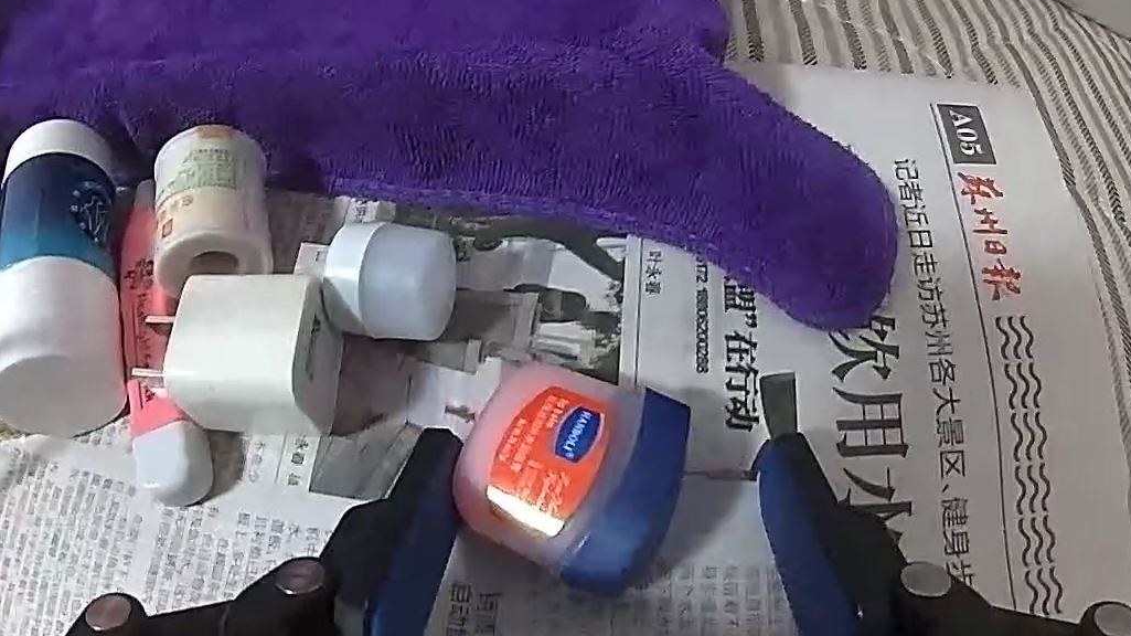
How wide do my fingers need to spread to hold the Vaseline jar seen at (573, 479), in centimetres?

Something like 3.6 cm.

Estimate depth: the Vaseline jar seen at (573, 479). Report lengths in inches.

Roughly 4.0 in from the viewpoint.

